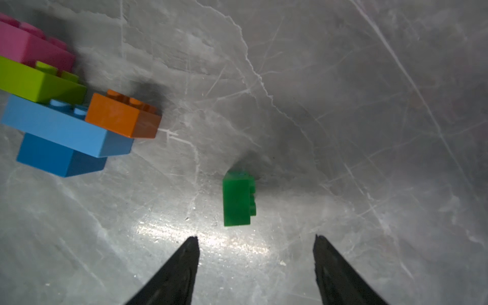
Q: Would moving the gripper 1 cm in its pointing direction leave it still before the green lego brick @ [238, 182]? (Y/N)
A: Y.
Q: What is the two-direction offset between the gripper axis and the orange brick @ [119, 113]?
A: 9.4 cm left / 5.5 cm up.
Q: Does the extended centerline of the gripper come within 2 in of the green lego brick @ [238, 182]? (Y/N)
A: Y.
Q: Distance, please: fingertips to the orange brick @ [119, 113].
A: Approximately 12.2 cm.
